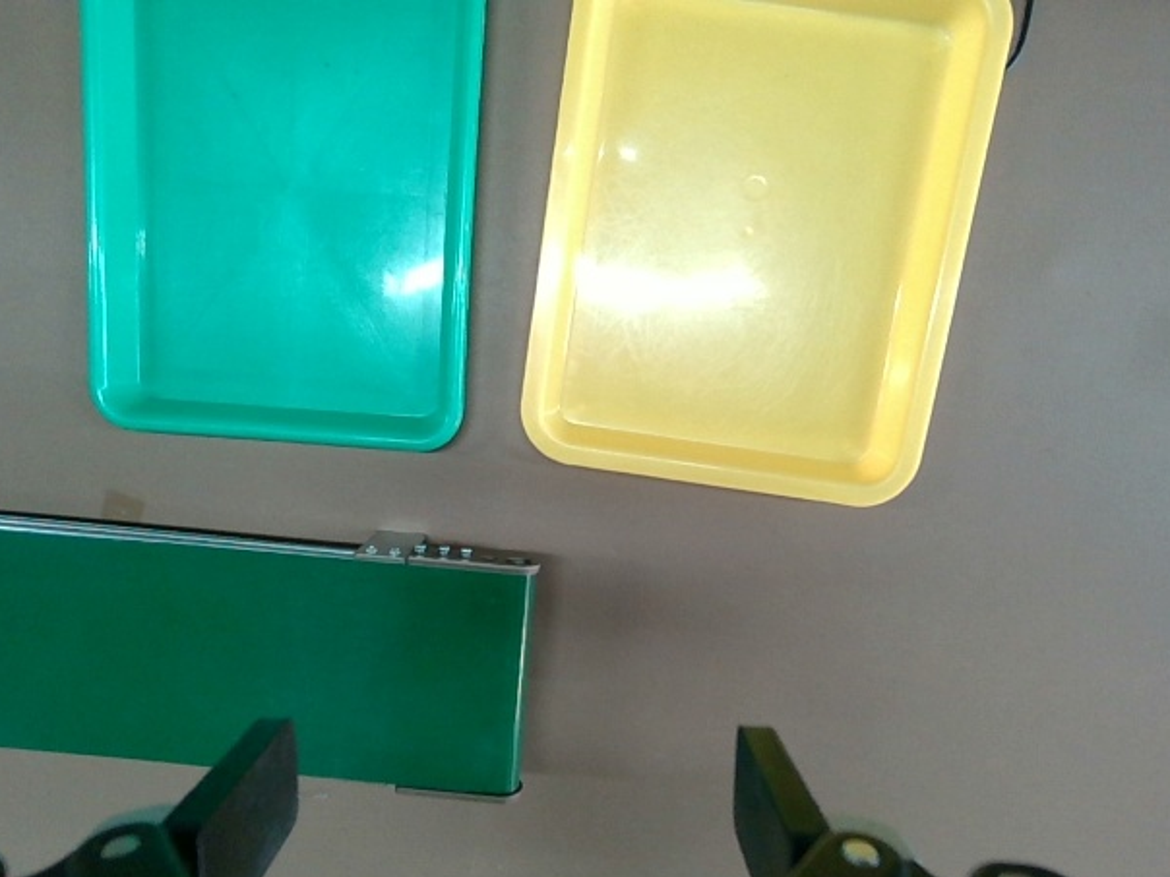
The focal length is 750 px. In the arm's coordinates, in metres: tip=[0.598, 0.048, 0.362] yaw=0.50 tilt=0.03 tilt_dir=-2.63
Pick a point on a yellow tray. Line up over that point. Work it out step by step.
Yellow tray: pixel (768, 173)
Where the gripper would land: (569, 492)
Offset right in the picture ≈ 0.133 m
Offset up in the picture ≈ 0.212 m
Picture right, in the arm's axes = (cos(yaw), sin(yaw)) = (cos(0.50), sin(0.50)) = (0.878, 0.479)
Picture up, in the arm's axes = (-sin(yaw), cos(yaw)) = (-0.479, 0.878)
Move = offset right * picture right + offset up * picture up = 0.133 * (0.878, 0.479) + 0.212 * (-0.479, 0.878) = (0.015, 0.250) m
Target = tip + move = (0.598, 0.048) + (0.015, 0.250) = (0.613, 0.298) m
Length of the move = sqrt(0.015^2 + 0.250^2) = 0.250 m
Lined up to begin with (within 0.02 m)? 0.250 >= 0.02, so no
